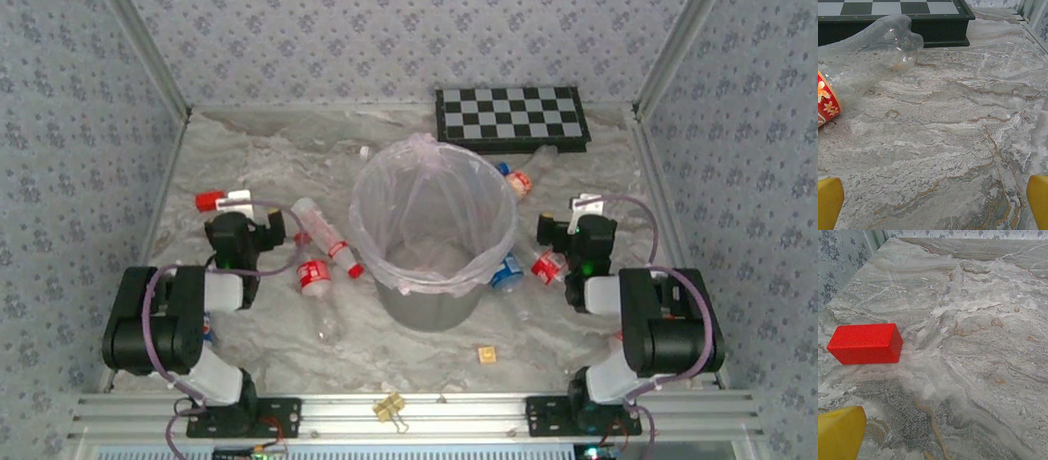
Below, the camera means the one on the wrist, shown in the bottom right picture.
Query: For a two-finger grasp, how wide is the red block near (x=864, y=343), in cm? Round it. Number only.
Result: 4
